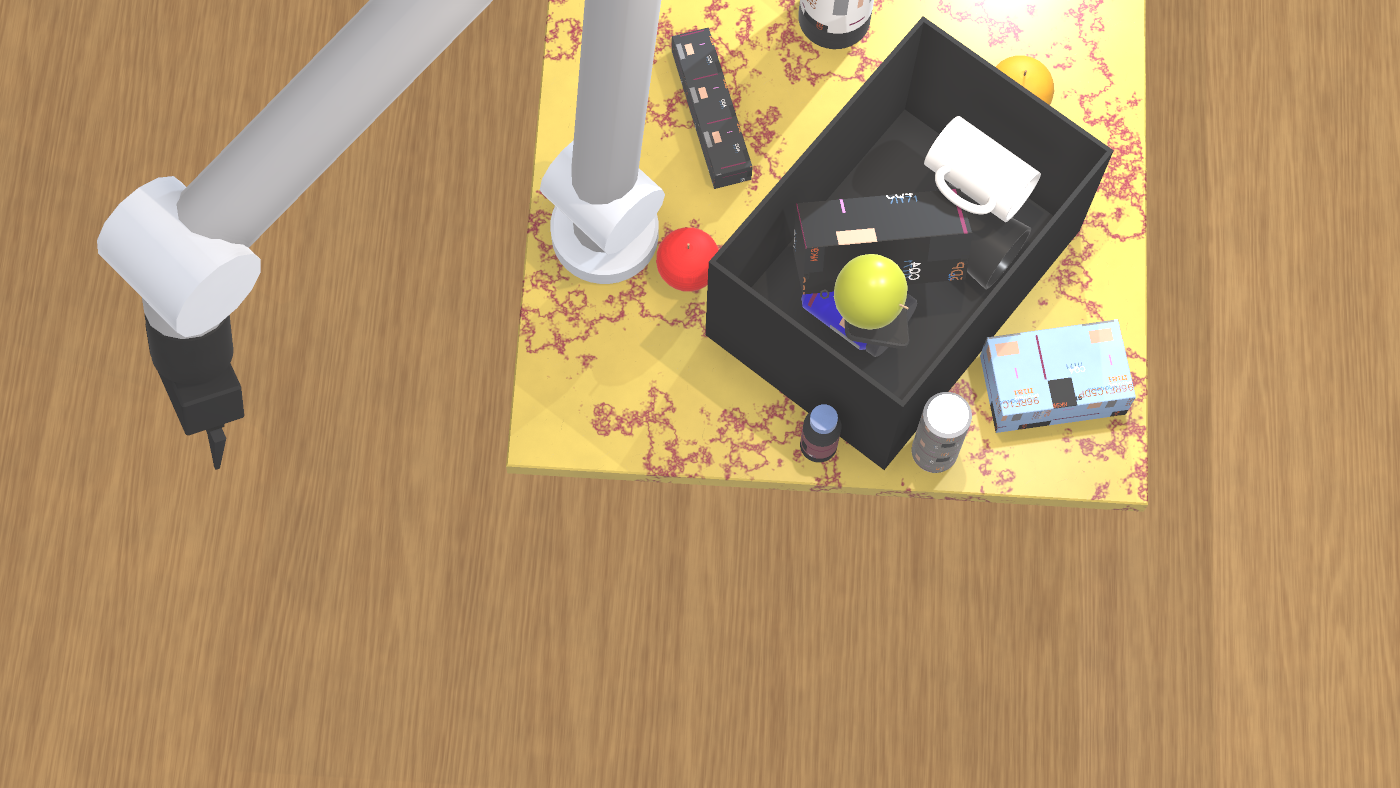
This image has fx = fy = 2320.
Operator: Need depth of the surface at [959, 409] from the camera. (in centimetres)
Robot: 252
Operator: Estimate how far from the lens the box at [711, 108] is. (in centimetres)
Robot: 274
Operator: Checking: how far is the surface at [1033, 425] from my camera right now, in centimetres?
Robot: 264
Operator: Determine the distance from the can at [941, 432] to the bottle at [820, 434]. (in centimetres)
Robot: 14
